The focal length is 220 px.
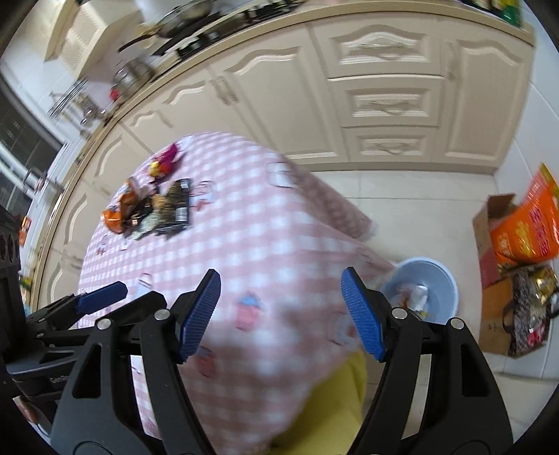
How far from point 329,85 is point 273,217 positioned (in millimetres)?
646

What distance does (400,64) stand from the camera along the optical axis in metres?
0.469

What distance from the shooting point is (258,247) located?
188 millimetres

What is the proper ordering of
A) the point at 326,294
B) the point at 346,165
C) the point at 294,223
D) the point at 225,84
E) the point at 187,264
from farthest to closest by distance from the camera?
the point at 346,165 > the point at 225,84 > the point at 187,264 > the point at 294,223 > the point at 326,294

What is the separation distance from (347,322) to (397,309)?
122 millimetres

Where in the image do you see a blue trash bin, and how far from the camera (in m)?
(430, 291), 0.584 m

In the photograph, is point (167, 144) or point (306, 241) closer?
point (306, 241)

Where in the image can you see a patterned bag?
[528,312]

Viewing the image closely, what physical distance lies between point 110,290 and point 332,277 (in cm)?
20.7

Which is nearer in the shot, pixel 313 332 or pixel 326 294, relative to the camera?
pixel 313 332

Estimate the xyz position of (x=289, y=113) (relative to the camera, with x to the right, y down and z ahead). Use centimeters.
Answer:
(3.4, -40.6, 79.5)

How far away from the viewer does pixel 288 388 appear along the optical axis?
12.2 centimetres

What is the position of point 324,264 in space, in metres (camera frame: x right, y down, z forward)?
(0.036, 0.041, 0.175)

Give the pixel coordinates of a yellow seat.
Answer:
[332,413]

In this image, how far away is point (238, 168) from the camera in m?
0.252

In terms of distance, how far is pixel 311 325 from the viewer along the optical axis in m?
0.145

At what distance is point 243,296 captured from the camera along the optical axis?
6.74 inches

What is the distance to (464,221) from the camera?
0.695m

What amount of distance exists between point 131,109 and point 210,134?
3.260 ft

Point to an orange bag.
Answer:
(524, 231)

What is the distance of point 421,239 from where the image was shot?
29.70 inches
